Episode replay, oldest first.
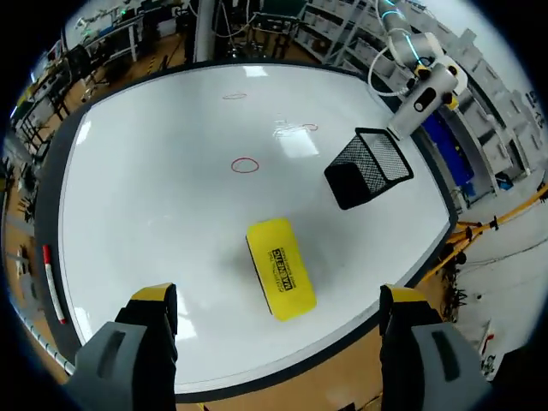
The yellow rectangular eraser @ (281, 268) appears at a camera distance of 7.1 inches.
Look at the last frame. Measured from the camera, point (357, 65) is 58.3 inches away.
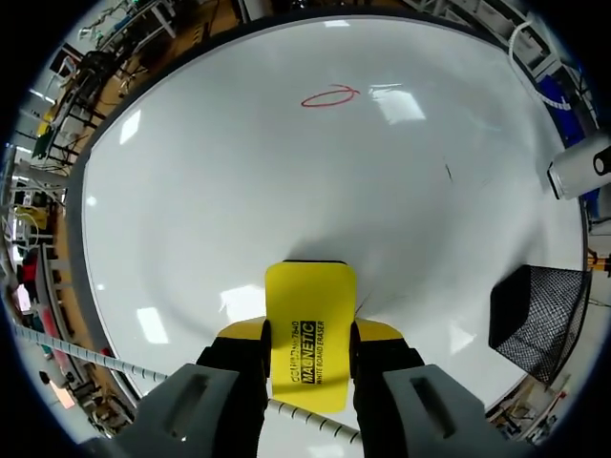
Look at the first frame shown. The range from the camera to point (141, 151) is 8.2 inches.
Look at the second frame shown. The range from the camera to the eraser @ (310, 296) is 3.8 inches.
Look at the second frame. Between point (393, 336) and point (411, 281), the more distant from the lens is point (411, 281).
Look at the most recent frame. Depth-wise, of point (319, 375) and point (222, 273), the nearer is point (319, 375).
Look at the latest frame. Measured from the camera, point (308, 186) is 5.2 inches away.
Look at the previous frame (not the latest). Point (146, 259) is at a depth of 6.6 inches.
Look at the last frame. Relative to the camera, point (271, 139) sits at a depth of 5.4 inches.
